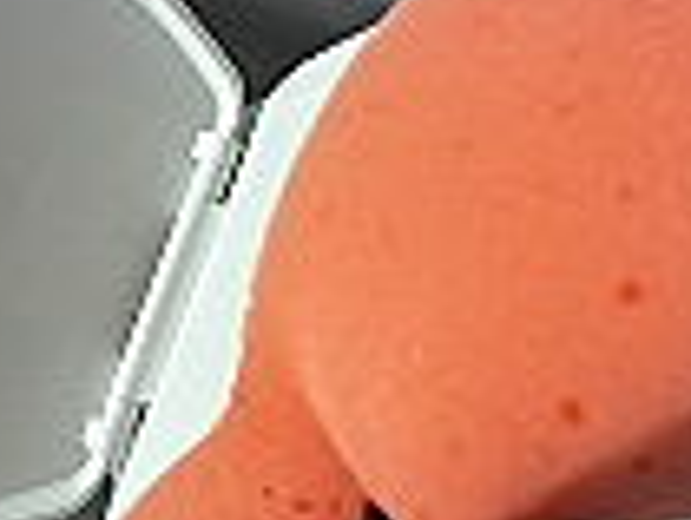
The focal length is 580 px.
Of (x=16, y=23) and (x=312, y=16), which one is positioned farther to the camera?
(x=312, y=16)

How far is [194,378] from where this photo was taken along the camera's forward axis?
331mm

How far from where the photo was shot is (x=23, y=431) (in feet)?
1.109

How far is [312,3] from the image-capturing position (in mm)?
455

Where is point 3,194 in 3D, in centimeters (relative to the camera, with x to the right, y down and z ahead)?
(-19.1, -3.7, 31.4)

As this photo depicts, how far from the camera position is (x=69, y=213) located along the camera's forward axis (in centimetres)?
33.3

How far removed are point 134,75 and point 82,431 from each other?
0.221m

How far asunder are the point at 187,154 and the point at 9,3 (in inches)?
4.79

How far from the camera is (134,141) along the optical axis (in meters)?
0.344

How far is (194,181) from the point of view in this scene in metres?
0.355

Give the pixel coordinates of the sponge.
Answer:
[582, 246]

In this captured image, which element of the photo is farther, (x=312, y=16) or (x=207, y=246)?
(x=312, y=16)

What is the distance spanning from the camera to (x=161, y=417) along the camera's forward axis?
33.8 centimetres

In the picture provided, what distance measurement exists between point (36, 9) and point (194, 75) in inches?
3.57

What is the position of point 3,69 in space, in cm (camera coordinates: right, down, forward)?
(-18.4, -10.3, 30.2)

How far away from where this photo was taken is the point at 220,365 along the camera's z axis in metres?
0.323

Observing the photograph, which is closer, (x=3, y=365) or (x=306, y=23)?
(x=3, y=365)

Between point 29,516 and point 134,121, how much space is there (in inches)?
9.61
